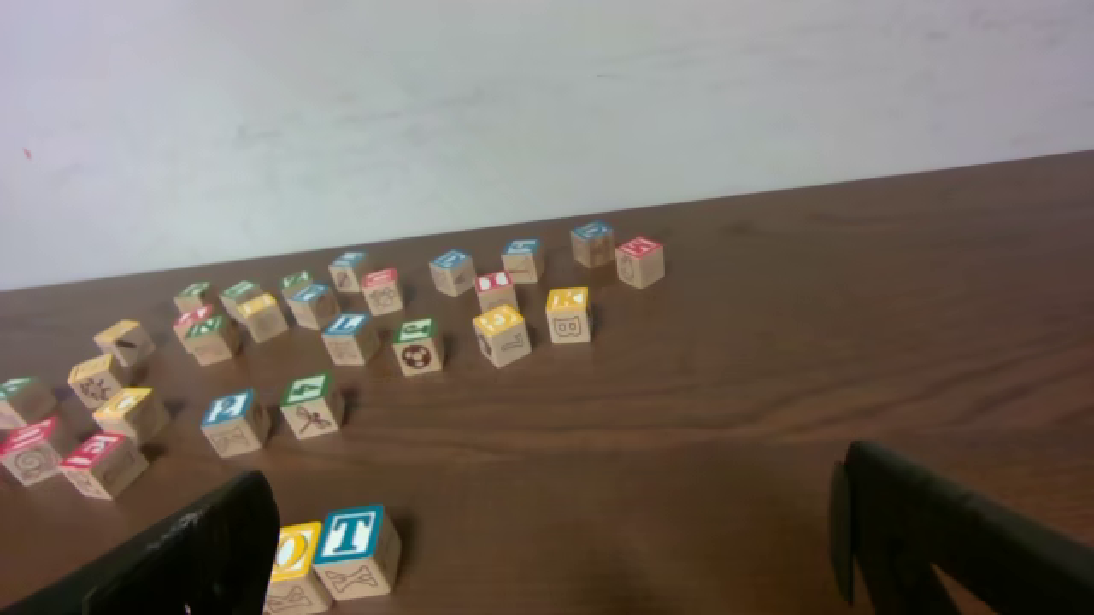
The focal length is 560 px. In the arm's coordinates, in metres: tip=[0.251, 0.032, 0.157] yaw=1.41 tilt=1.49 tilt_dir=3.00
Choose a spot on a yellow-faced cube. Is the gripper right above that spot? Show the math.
Yellow-faced cube: pixel (568, 299)
Going straight down, the gripper lands: below the image
Error right in the image ~ -0.003 m
Error up in the image ~ 0.298 m
Image right, in the arm's axes = (cos(yaw), sin(yaw)) = (cos(1.41), sin(1.41)) = (0.160, 0.987)
Image up, in the arm's axes = (-sin(yaw), cos(yaw)) = (-0.987, 0.160)
Move = error right * image right + error up * image up = -0.003 * (0.160, 0.987) + 0.298 * (-0.987, 0.160) = (-0.295, 0.045) m
Goal = tip + move = (0.251, 0.032) + (-0.295, 0.045) = (-0.044, 0.077) m
Length of the move = sqrt((-0.295)**2 + 0.045**2) = 0.298 m
Lined up (within 0.02 m)? 0.298 >= 0.02, so no
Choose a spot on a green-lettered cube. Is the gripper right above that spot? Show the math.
Green-lettered cube: pixel (313, 404)
Going straight down, the gripper lands: below the image
Error right in the image ~ -0.176 m
Error up in the image ~ 0.220 m
Image right, in the arm's axes = (cos(yaw), sin(yaw)) = (cos(1.41), sin(1.41)) = (0.160, 0.987)
Image up, in the arm's axes = (-sin(yaw), cos(yaw)) = (-0.987, 0.160)
Move = error right * image right + error up * image up = -0.176 * (0.160, 0.987) + 0.220 * (-0.987, 0.160) = (-0.245, -0.139) m
Goal = tip + move = (0.251, 0.032) + (-0.245, -0.139) = (0.006, -0.107) m
Length of the move = sqrt((-0.245)**2 + (-0.139)**2) = 0.282 m
Lined up (within 0.02 m)? 0.282 >= 0.02, so no
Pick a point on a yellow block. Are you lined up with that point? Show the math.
Yellow block: pixel (503, 316)
Going straight down, the gripper lands: below the image
Error right in the image ~ -0.052 m
Error up in the image ~ 0.288 m
Image right, in the arm's axes = (cos(yaw), sin(yaw)) = (cos(1.41), sin(1.41)) = (0.160, 0.987)
Image up, in the arm's axes = (-sin(yaw), cos(yaw)) = (-0.987, 0.160)
Move = error right * image right + error up * image up = -0.052 * (0.160, 0.987) + 0.288 * (-0.987, 0.160) = (-0.293, -0.005) m
Goal = tip + move = (0.251, 0.032) + (-0.293, -0.005) = (-0.042, 0.027) m
Length of the move = sqrt((-0.293)**2 + (-0.005)**2) = 0.293 m
Lined up (within 0.02 m)? 0.293 >= 0.02, so no
